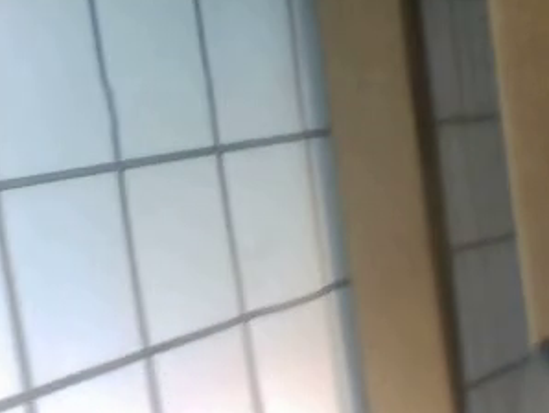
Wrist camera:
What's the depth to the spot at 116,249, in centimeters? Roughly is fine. 29 cm.
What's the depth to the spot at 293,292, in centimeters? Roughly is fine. 34 cm.
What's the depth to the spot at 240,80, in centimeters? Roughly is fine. 33 cm.
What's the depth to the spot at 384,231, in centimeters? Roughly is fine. 35 cm.
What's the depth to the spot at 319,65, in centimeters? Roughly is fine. 37 cm.
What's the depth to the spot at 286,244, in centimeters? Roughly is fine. 34 cm.
